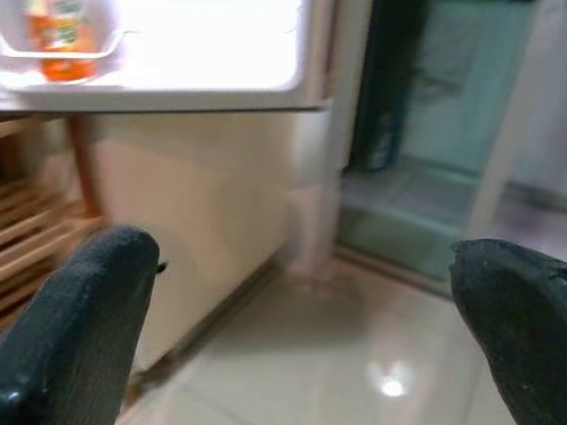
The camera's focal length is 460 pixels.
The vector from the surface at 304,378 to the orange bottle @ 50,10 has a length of 84 cm.
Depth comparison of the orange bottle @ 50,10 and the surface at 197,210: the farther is the surface at 197,210.
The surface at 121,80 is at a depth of 50 cm.
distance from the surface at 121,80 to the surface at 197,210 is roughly 40 cm
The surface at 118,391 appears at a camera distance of 8 cm.
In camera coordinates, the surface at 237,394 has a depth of 96 cm.
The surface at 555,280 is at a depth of 7 cm.
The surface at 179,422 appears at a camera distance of 90 cm.
